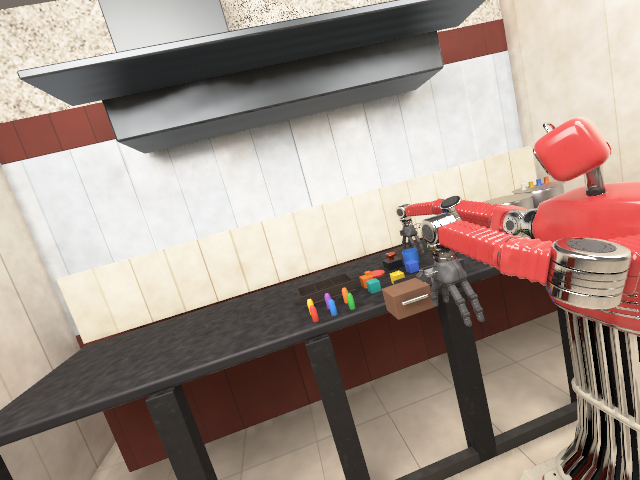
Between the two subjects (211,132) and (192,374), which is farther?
(211,132)

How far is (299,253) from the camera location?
1889 mm

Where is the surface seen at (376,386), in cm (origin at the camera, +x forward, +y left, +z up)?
(200.6, -39.0, -101.0)

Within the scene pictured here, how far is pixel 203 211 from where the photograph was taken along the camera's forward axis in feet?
7.097

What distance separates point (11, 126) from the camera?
189.9cm

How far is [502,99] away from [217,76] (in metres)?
2.307

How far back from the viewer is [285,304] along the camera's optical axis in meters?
1.477

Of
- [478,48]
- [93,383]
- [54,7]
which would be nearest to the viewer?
[93,383]

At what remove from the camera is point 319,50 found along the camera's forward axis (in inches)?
68.05

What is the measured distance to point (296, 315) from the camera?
1299 millimetres

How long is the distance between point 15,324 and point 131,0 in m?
2.040

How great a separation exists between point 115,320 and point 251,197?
1.167 metres

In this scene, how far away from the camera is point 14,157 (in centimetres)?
192.1

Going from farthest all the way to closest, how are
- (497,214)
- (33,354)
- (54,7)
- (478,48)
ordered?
(478,48) → (54,7) → (33,354) → (497,214)

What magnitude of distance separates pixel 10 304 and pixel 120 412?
2.942 feet

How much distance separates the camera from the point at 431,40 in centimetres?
190.6

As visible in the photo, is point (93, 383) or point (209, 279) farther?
point (209, 279)

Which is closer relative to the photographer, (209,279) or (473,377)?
(473,377)

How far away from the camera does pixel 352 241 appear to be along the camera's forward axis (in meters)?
1.943

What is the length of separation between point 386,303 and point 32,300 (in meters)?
2.211

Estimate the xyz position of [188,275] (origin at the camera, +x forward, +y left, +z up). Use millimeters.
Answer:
(1784, 806, -218)

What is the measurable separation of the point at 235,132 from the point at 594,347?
221.6cm

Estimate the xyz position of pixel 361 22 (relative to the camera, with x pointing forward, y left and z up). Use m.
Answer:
(1.550, -0.221, 1.158)
